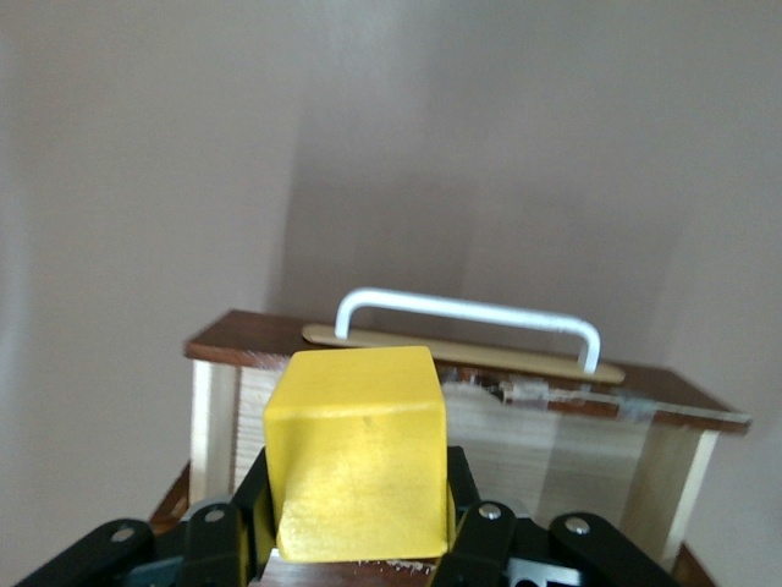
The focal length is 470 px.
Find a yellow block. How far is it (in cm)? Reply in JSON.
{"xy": [354, 416], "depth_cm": 12.2}
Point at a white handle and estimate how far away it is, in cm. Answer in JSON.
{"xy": [364, 296], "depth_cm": 28.2}
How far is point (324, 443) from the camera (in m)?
0.124
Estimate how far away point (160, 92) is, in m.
0.389
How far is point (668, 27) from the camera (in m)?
0.375
